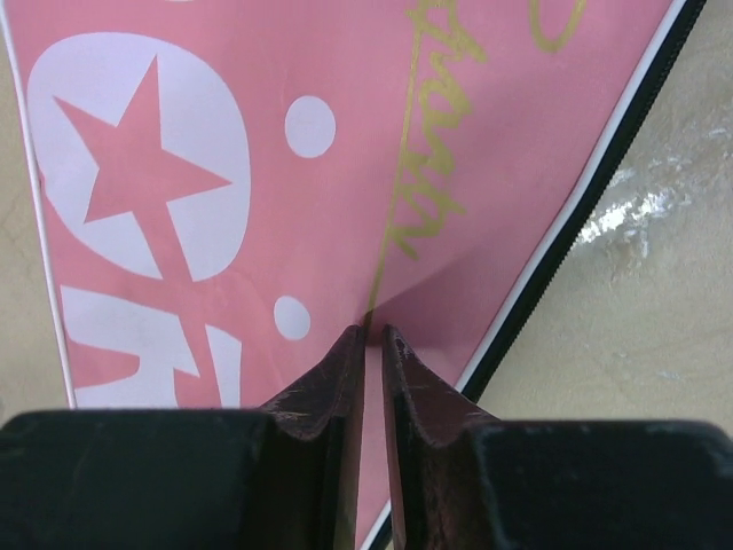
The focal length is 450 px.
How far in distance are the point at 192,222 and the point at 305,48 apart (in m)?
0.077

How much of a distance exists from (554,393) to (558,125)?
11.4 centimetres

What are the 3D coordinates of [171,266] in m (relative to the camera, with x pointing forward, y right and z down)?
(0.183, -0.083, -0.006)

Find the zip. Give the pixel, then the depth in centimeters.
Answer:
(553, 256), 15.4 centimeters

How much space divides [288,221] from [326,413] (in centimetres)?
9.7

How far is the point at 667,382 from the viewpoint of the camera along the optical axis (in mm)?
182

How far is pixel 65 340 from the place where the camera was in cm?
21.1

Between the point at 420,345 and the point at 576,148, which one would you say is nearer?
the point at 576,148

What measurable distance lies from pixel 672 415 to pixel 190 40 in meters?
0.234

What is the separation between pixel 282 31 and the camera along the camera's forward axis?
5.64 inches

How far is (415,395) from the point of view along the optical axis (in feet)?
0.291

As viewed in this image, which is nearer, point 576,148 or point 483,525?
point 483,525

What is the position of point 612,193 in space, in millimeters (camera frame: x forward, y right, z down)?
(164, 87, -33)

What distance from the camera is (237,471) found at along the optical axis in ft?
0.114

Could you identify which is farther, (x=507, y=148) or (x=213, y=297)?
(x=213, y=297)

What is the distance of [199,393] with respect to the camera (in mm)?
201

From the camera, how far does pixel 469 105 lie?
0.137 meters

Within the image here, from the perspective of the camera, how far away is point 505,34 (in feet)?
0.425
